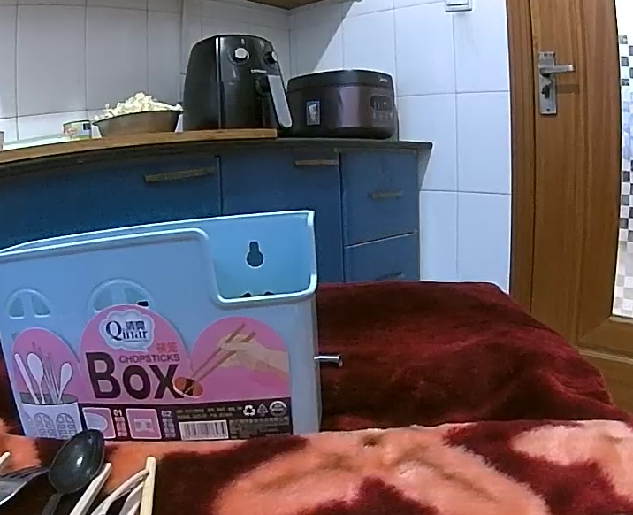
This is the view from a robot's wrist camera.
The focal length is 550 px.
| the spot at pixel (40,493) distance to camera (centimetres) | 21 |
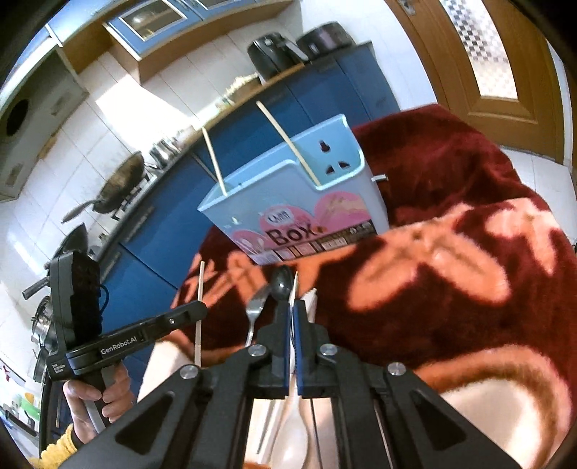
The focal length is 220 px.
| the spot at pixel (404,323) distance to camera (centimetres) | 14 |
